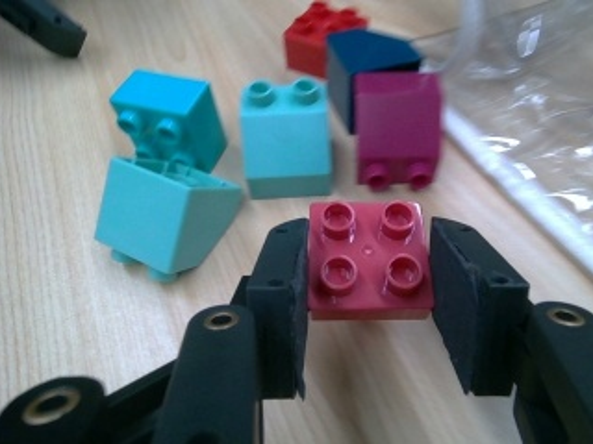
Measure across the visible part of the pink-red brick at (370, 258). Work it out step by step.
Real span ≈ 2.7 cm
Endpoints: (370, 202), (370, 319)
Apparent span = 319 - 202 = 117 px
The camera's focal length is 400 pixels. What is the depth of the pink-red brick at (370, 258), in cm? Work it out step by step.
Depth = focal length × real span / apparent span = 400 × 2.7 / 117 = 9.2 cm
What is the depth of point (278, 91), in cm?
14.8
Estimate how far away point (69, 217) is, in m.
0.153
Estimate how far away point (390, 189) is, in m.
0.159
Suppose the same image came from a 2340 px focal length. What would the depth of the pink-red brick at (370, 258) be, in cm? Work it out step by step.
Depth = focal length × real span / apparent span = 2340 × 2.7 / 117 = 54.0 cm
